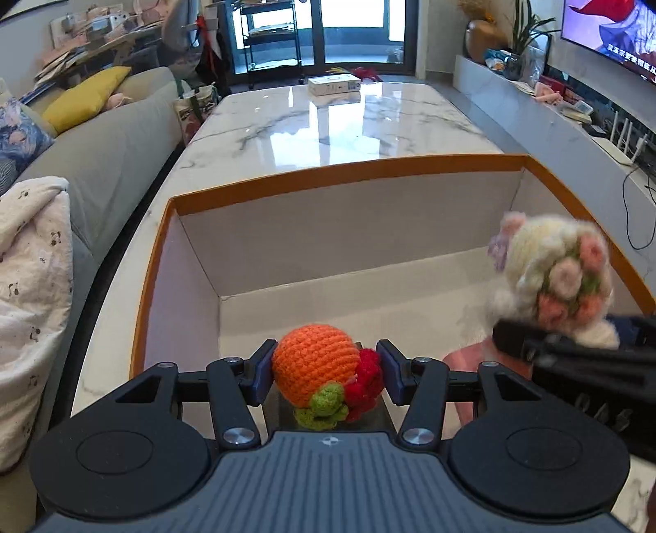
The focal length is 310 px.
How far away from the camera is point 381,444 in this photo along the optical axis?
0.06 meters

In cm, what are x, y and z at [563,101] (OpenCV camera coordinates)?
(111.6, -82.4, 96.2)

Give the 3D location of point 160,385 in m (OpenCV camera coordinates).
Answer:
(-0.051, 0.033, 0.078)

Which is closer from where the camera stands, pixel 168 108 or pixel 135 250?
pixel 135 250

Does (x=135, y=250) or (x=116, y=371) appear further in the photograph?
(x=135, y=250)

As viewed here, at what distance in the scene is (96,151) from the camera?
0.67 metres

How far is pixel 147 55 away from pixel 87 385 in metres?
1.83

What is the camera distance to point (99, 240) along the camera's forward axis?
2.191 feet

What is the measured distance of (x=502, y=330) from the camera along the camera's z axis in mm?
130

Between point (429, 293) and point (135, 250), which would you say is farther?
point (135, 250)

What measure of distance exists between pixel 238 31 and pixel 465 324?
281.2 centimetres

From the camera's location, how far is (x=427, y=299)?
25.7 centimetres

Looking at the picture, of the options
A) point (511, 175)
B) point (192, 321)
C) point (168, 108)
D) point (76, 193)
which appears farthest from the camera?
point (168, 108)

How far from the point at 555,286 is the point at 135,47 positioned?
6.428 ft

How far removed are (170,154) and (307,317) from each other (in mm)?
1172

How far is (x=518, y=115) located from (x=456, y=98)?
0.67 metres

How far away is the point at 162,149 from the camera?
1.00 m

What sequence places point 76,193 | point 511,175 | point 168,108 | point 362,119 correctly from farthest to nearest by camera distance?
point 168,108, point 76,193, point 362,119, point 511,175

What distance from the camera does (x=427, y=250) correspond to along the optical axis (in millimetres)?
272

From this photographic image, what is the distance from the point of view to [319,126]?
512 millimetres

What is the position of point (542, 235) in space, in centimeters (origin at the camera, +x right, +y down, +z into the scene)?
(9.8, -1.8, 11.5)

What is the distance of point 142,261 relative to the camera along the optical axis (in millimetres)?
311

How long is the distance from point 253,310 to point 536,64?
81.74 inches
